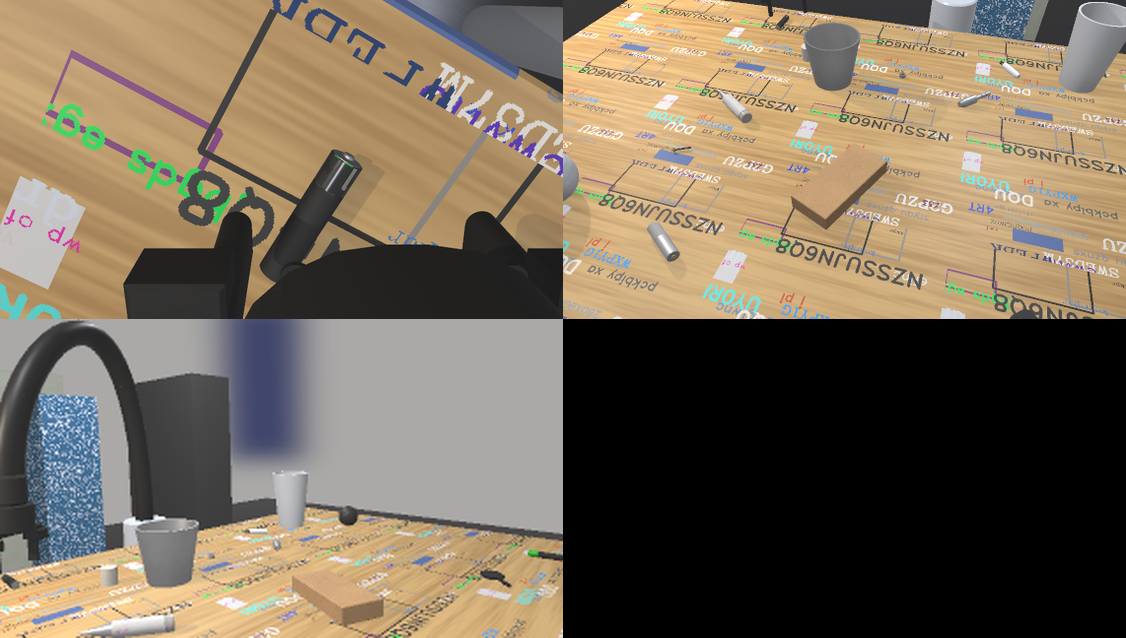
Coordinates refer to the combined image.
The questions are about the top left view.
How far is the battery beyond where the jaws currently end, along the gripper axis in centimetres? 1.2 centimetres.
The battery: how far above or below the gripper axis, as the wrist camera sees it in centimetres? Up: 0.2 centimetres.
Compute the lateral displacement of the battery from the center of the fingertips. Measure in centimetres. Left: 1.2 centimetres.
